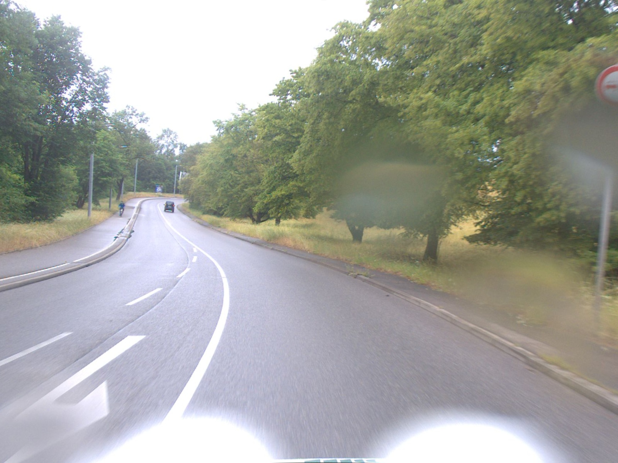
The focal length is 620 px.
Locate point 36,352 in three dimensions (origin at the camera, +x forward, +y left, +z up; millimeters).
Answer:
(7622, 3296, -1389)

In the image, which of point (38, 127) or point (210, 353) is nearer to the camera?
point (210, 353)

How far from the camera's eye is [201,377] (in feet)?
21.2

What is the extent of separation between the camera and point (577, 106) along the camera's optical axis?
10956 millimetres

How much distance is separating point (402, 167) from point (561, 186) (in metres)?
10.7

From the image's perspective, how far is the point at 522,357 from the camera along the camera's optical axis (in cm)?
741

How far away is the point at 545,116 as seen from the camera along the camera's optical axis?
13.6 metres

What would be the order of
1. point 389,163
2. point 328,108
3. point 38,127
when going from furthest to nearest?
point 38,127 > point 328,108 > point 389,163

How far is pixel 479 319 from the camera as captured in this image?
10.0 meters

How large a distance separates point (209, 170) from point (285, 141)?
3135cm

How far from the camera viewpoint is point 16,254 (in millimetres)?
22167

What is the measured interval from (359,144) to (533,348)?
695 inches

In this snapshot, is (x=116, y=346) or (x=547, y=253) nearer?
(x=116, y=346)

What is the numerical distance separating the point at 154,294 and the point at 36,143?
112 ft

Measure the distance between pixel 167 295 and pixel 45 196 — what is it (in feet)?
115

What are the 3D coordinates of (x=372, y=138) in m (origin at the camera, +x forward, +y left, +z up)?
(24.61, -2.50, 3.50)

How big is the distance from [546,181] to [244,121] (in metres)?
58.5

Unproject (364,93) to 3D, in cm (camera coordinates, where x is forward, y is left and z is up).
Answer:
(2349, -211, 498)

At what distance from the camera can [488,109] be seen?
14546 mm

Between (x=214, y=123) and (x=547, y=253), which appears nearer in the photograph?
(x=547, y=253)

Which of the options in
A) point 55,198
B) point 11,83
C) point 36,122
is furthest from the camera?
point 55,198

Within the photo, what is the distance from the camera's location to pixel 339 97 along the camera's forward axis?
24.3 meters

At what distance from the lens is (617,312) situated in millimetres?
8119
